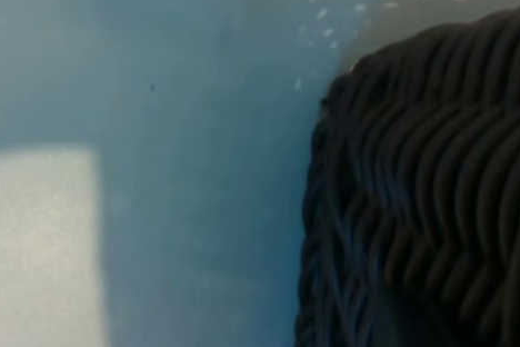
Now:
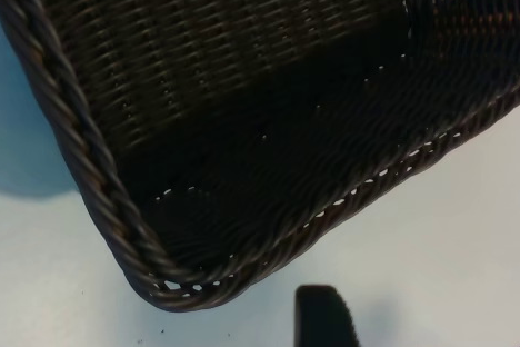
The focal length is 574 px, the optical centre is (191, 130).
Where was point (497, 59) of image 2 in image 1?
out of view
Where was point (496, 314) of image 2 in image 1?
out of view
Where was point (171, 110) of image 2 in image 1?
out of view
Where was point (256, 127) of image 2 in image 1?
out of view
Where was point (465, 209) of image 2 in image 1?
out of view
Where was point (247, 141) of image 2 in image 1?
out of view
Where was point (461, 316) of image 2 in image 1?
out of view
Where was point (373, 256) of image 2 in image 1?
out of view
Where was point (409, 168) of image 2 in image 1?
out of view
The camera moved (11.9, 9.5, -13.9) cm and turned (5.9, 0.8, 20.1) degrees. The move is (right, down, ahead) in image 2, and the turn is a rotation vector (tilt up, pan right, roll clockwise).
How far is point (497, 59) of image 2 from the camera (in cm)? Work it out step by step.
Match in image 1: out of view, so can't triangulate
Depth ≈ 27.9 cm
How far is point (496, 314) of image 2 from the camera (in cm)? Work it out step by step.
Match in image 1: out of view, so can't triangulate
Depth ≈ 40.9 cm
